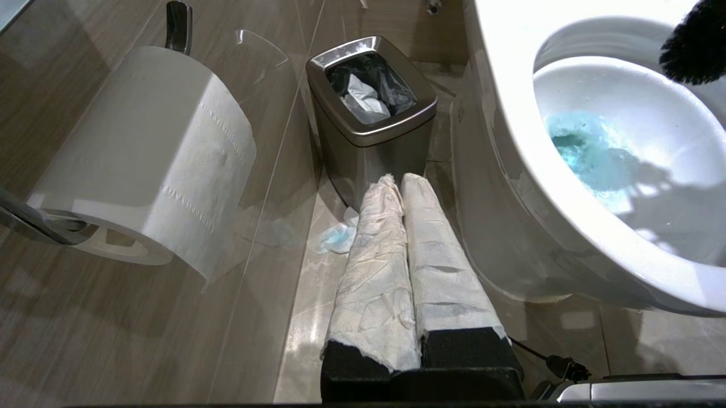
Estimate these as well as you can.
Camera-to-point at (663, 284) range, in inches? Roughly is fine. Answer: 13 inches
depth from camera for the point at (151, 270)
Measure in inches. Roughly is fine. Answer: 13 inches
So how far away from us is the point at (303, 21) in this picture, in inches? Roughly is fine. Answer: 26 inches
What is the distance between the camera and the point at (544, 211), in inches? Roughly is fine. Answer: 16 inches
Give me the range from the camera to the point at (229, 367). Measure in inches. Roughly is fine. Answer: 20 inches
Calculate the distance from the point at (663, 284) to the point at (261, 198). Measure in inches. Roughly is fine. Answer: 19 inches
